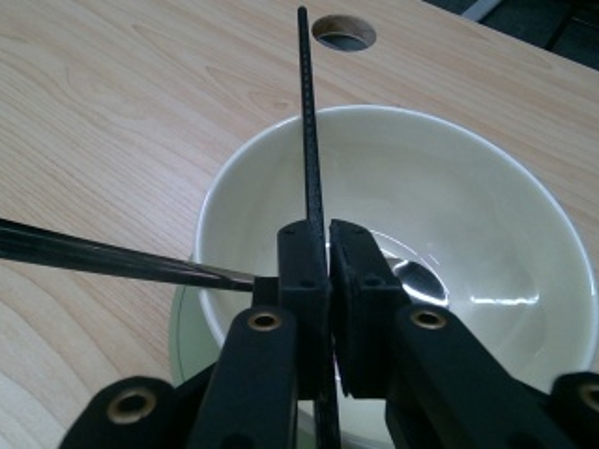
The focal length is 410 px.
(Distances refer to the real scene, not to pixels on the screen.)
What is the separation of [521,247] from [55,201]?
0.713 ft

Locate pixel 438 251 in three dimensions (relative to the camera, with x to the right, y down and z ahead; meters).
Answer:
(0.061, 0.012, 0.180)

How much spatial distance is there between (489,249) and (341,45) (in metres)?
0.214

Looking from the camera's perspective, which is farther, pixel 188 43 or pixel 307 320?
pixel 188 43

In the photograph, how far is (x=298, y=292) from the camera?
0.077 meters

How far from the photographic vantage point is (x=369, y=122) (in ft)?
0.530

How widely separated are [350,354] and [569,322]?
8.2 centimetres

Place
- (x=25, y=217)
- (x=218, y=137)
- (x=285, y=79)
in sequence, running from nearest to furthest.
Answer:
(x=25, y=217) < (x=218, y=137) < (x=285, y=79)

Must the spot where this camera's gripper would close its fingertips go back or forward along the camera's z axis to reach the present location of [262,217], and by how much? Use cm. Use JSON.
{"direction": "forward", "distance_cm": 4.2}

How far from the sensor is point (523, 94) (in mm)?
288

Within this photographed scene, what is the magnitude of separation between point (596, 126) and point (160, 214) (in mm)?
284

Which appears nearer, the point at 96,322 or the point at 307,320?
the point at 307,320

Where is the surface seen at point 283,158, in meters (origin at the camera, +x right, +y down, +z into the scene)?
(-0.006, -0.025, 0.155)

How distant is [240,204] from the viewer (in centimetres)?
14.3

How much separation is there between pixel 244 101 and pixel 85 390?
185mm

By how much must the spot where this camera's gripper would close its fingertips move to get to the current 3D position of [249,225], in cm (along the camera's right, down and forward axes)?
(-2.3, -0.8, 3.6)

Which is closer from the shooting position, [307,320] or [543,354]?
[307,320]

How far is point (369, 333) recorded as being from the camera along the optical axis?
7.9cm

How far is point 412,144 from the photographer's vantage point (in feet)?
0.541

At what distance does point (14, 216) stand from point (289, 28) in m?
0.229

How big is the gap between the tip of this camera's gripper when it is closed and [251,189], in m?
0.046

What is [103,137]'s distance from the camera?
23.4 cm

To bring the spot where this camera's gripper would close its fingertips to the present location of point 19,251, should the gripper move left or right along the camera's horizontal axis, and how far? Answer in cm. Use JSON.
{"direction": "left", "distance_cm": 6.2}

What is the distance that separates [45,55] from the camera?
0.271m

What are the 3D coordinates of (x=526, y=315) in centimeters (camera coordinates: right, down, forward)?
(7.8, 3.1, 14.1)

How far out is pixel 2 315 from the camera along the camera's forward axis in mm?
172

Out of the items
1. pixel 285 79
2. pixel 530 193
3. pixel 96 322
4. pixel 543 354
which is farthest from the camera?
pixel 285 79
